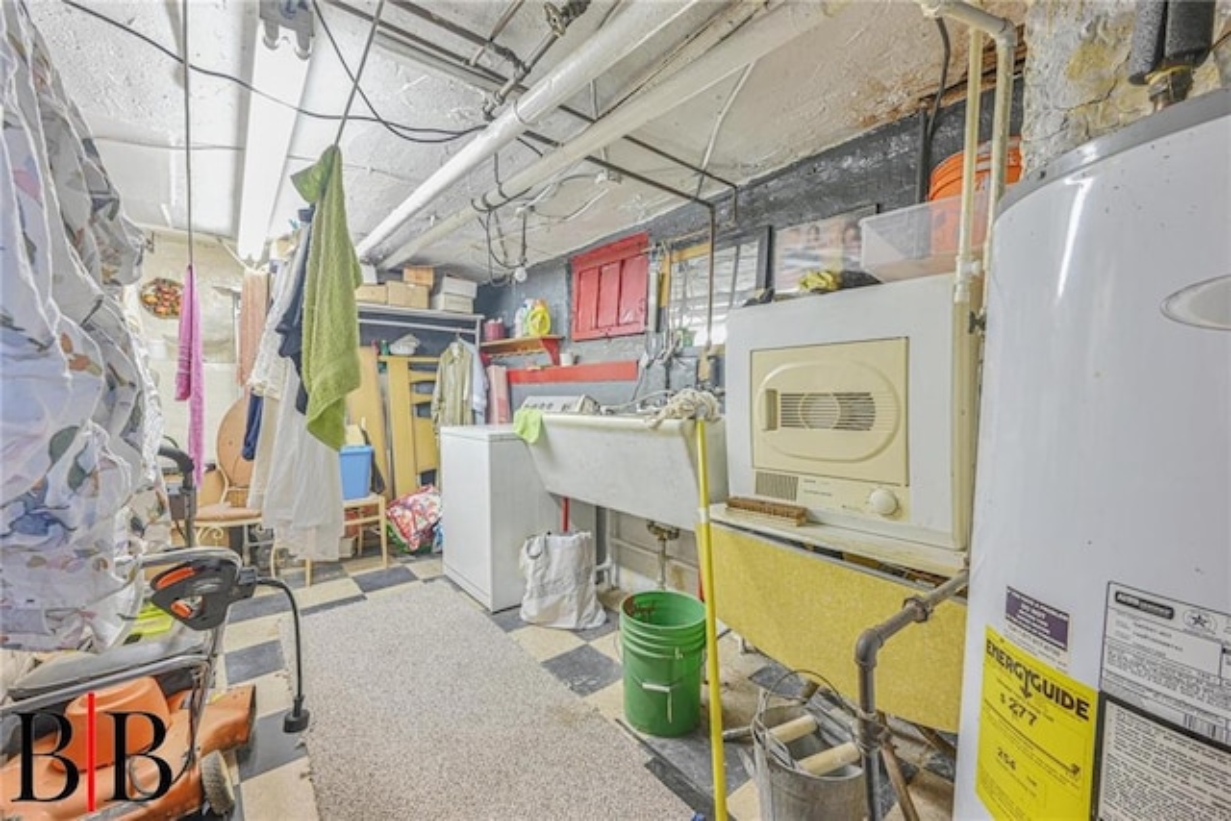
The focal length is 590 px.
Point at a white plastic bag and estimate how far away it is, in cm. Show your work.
Position in the image: (560, 581)
Edge pixels: (551, 533), (570, 629)
Span in pixels = √((570 - 551)² + (629 - 533)²) = 98 px
Actual span ≈ 34.8 cm
Depth = focal length × actual span / span in pixels = 590 × 34.8 / 98 = 209.5 cm
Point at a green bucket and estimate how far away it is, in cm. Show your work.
Position in the image: (662, 660)
Edge pixels: (662, 591), (664, 737)
Span in pixels = √((664 - 662)² + (737 - 591)²) = 146 px
Actual span ≈ 36.6 cm
Depth = focal length × actual span / span in pixels = 590 × 36.6 / 146 = 147.9 cm
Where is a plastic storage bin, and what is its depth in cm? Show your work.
Position in the image: (918, 239)
Edge pixels: (862, 256), (985, 216)
Span in pixels = √((985 - 862)² + (256 - 216)²) = 129 px
Actual span ≈ 25.6 cm
Depth = focal length × actual span / span in pixels = 590 × 25.6 / 129 = 117.1 cm
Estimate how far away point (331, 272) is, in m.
1.30
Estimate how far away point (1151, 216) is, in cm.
56.7
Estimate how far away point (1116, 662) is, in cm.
58.5
